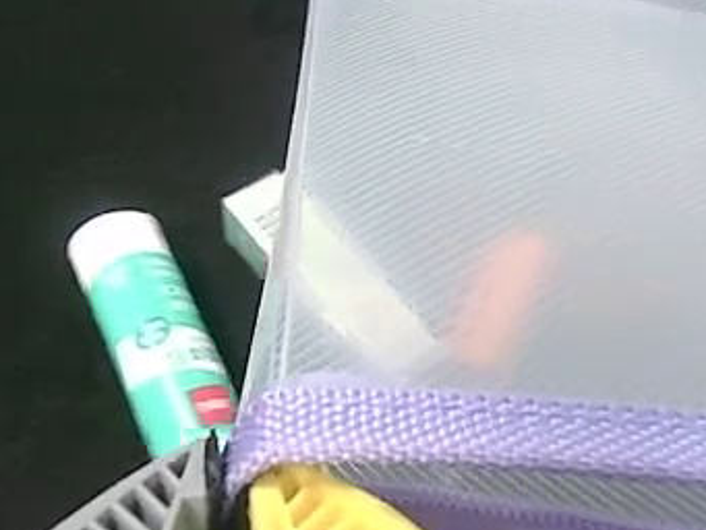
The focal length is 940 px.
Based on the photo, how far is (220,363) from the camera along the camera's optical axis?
19.2cm

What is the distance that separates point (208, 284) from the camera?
0.22 m

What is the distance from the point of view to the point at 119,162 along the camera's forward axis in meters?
0.24

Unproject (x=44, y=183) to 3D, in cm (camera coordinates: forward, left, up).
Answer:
(23.7, 7.8, 2.1)

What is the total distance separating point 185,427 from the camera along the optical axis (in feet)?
0.58

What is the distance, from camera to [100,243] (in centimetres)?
20.1

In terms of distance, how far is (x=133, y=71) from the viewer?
0.859ft

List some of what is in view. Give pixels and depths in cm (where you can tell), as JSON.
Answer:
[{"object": "white eraser", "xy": [270, 220], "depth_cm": 20.4}, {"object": "purple mesh pouch", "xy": [615, 230]}]

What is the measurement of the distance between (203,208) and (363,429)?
0.400 feet

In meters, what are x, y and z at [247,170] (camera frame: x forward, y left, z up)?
(0.244, 0.027, 0.024)

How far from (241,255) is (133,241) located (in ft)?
0.10

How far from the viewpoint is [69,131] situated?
0.25 metres

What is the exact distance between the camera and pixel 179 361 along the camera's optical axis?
0.18 m

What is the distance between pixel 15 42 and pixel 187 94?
0.05 m

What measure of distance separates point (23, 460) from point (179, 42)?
0.13m
